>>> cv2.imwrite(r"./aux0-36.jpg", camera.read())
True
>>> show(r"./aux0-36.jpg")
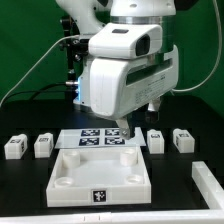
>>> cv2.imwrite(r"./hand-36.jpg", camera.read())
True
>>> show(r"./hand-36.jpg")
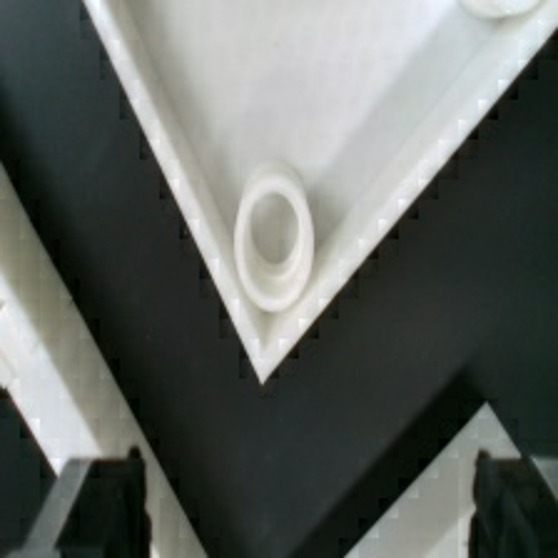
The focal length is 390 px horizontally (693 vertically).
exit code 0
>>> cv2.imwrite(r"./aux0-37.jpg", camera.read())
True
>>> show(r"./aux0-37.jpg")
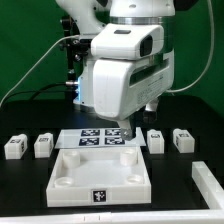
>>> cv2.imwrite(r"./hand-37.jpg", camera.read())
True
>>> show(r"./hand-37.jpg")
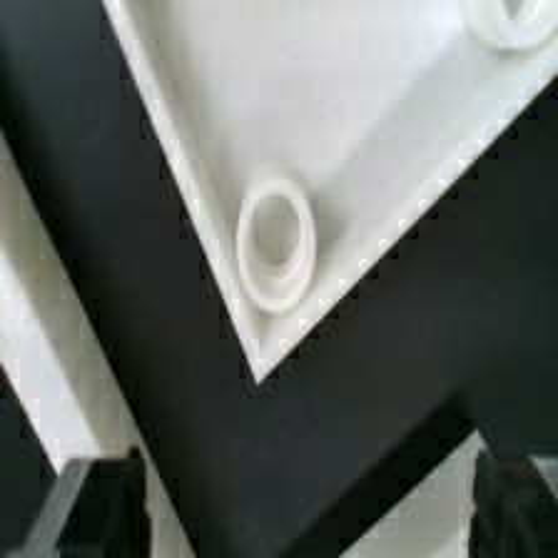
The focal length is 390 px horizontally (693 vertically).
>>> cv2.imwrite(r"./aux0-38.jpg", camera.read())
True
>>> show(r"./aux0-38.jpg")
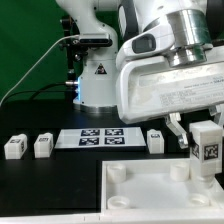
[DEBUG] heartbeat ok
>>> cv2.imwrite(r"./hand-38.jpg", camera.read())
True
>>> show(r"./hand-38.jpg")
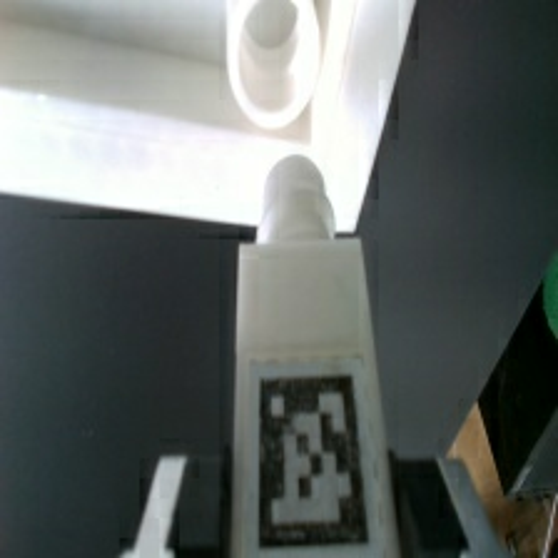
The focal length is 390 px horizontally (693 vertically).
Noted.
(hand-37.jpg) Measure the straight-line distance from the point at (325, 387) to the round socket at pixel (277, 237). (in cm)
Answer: 5.1 cm
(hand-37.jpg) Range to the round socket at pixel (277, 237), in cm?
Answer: 17.9 cm
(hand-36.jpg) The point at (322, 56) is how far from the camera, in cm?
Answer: 17.3 cm
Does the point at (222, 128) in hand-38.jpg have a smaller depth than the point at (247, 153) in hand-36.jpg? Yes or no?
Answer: yes
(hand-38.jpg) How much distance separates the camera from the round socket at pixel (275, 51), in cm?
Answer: 16.0 cm
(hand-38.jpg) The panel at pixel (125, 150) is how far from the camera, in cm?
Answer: 14.7 cm
